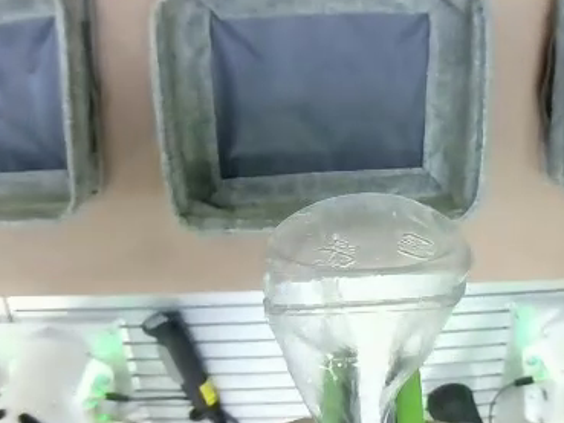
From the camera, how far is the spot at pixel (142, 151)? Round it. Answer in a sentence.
In camera coordinates, the spot at pixel (142, 151) has a depth of 56 cm.
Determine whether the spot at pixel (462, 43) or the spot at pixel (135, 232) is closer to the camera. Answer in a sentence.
Comparing the spot at pixel (462, 43) with the spot at pixel (135, 232), the nearer to the camera is the spot at pixel (462, 43).
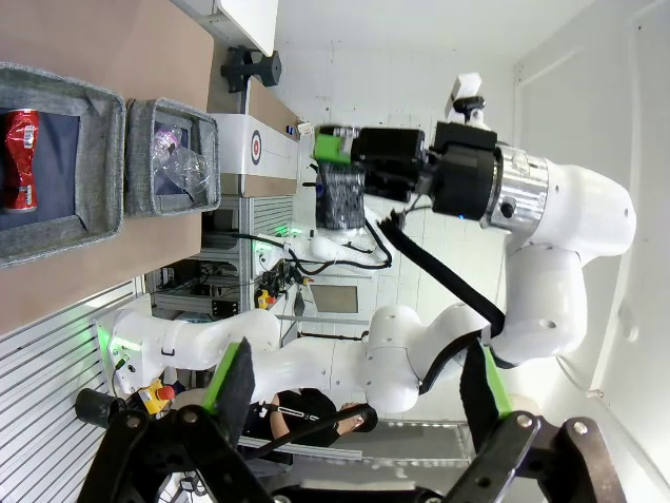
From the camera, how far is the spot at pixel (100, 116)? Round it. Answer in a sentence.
In camera coordinates, the spot at pixel (100, 116) has a depth of 50 cm.
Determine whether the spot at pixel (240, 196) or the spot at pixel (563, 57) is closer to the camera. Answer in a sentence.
Comparing the spot at pixel (240, 196) with the spot at pixel (563, 57), the nearer to the camera is the spot at pixel (240, 196).
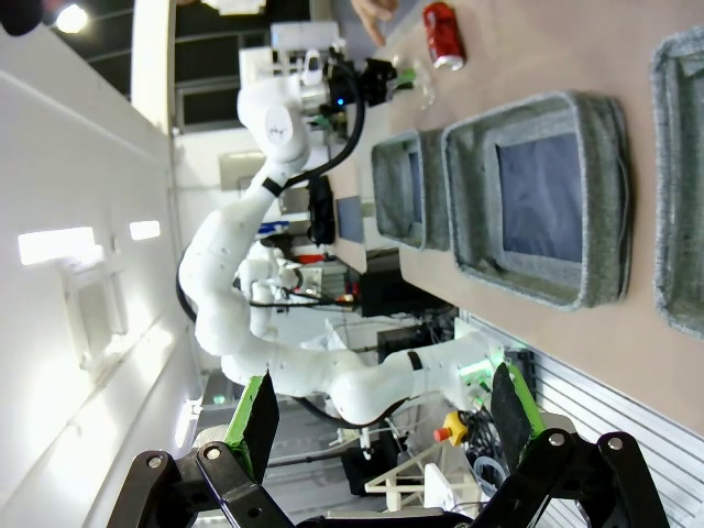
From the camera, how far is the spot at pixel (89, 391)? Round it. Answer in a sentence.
In camera coordinates, the spot at pixel (89, 391) has a depth of 225 cm.
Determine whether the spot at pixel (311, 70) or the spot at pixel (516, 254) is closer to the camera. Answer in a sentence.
Comparing the spot at pixel (311, 70) with the spot at pixel (516, 254), the nearer to the camera is the spot at pixel (516, 254).
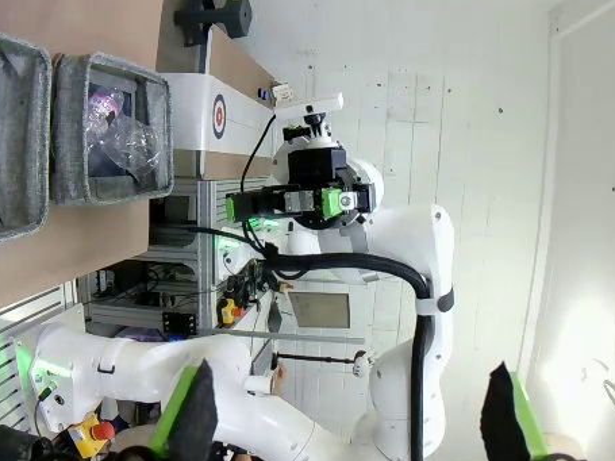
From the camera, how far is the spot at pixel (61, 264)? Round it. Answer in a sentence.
In camera coordinates, the spot at pixel (61, 264) has a depth of 69 cm.
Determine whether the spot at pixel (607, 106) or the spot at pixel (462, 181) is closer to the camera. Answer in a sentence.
Comparing the spot at pixel (607, 106) with the spot at pixel (462, 181), the nearer to the camera is the spot at pixel (607, 106).
